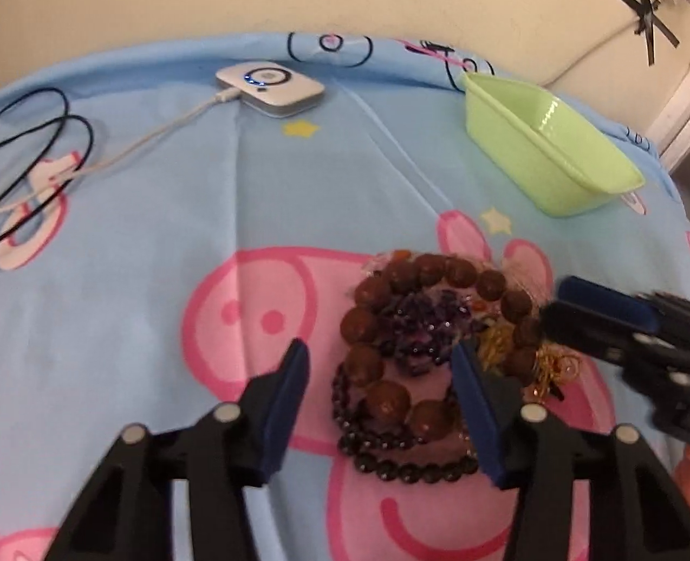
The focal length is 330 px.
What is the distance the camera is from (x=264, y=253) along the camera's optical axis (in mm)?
166

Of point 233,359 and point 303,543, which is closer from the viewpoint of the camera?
point 303,543

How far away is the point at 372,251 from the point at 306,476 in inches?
4.59

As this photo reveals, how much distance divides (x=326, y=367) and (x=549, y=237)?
0.193 meters

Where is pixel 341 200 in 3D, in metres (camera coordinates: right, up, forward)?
(-0.002, 0.048, 0.195)

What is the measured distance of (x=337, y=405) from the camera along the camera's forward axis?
0.128 metres

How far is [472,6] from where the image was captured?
0.256 m

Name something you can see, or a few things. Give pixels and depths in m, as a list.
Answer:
- white square charger puck [268,87]: 0.236 m
- light-blue cartoon bedsheet [157,209]: 0.167 m

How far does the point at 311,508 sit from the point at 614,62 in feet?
2.104

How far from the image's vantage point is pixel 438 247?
0.621 ft

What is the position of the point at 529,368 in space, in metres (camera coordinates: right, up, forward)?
(0.081, -0.040, 0.130)

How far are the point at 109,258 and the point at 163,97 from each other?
0.168 metres

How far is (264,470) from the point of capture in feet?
0.215

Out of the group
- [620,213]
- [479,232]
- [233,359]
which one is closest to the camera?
[233,359]

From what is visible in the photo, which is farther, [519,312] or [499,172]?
[499,172]

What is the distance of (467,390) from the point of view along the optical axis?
0.094m

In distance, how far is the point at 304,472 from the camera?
0.378 feet

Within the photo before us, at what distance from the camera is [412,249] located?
185mm
